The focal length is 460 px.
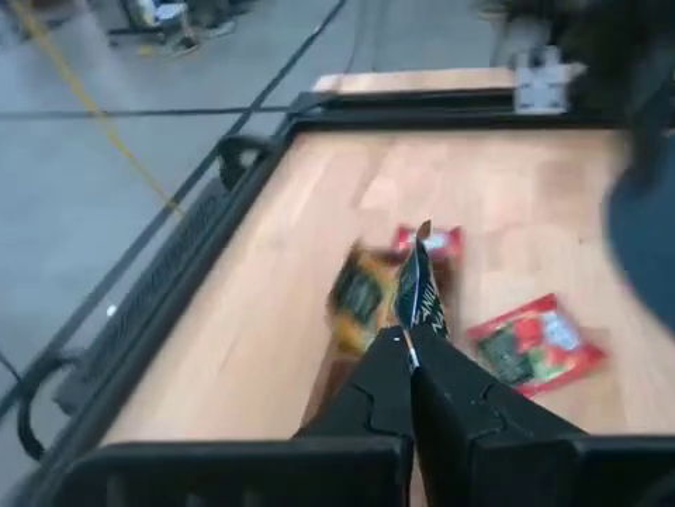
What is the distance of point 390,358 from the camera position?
3.31 inches

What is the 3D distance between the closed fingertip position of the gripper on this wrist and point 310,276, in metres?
0.313

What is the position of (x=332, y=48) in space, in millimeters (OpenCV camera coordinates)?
(-30, -1373, 3061)

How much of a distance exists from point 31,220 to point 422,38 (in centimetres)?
243.7

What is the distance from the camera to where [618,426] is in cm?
27.1

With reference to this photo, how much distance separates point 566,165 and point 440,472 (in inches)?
18.16

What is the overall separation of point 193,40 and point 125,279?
2641mm

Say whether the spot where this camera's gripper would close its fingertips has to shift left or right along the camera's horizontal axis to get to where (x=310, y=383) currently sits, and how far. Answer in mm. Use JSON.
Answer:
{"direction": "left", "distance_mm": 35}

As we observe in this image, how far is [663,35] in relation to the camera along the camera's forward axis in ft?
0.511

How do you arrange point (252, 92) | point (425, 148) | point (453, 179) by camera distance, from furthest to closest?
point (252, 92) → point (425, 148) → point (453, 179)

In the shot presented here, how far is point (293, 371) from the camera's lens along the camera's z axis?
1.146ft

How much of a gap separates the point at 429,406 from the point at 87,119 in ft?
11.357

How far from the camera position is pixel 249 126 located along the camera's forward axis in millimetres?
2502

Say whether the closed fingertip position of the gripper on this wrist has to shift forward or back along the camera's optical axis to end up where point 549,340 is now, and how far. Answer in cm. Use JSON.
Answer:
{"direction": "forward", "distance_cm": 20.6}

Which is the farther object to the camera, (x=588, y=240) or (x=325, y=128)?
(x=325, y=128)

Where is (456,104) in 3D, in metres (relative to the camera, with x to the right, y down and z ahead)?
(0.147, -0.184, 0.557)

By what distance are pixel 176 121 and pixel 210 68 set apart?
750 mm

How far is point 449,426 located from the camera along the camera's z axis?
0.068 metres

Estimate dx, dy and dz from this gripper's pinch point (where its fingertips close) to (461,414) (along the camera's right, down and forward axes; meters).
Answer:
(0.002, 0.003, -0.046)

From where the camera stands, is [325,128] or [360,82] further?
[360,82]

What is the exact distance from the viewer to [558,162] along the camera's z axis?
1.526ft

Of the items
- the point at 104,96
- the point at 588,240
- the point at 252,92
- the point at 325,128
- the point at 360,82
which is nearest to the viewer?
the point at 588,240

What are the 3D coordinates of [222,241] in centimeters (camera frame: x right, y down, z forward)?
(-11.6, -1.2, 47.0)

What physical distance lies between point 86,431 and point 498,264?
342 millimetres

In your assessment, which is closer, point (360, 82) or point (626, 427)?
point (626, 427)

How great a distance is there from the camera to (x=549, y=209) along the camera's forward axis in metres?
0.418

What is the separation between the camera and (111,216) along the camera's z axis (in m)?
2.119
